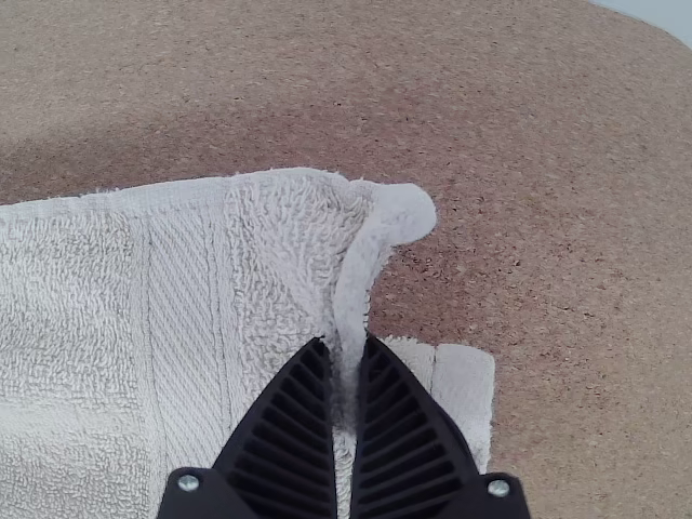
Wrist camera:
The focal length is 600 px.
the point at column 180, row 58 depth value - 17.9 cm.
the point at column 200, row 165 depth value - 17.3 cm.
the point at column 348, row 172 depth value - 17.4 cm.
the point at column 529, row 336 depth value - 16.8 cm.
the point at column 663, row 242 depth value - 17.3 cm.
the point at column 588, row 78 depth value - 18.2 cm.
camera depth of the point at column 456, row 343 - 16.7 cm.
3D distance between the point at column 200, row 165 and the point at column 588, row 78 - 13.3 cm.
